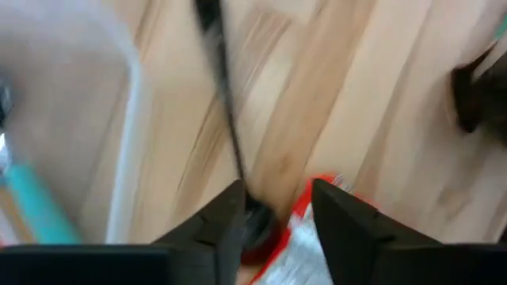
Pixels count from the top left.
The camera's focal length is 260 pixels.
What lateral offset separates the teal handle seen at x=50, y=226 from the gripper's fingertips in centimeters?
14.2 left
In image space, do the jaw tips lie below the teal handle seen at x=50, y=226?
no
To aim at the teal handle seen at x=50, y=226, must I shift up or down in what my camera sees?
down
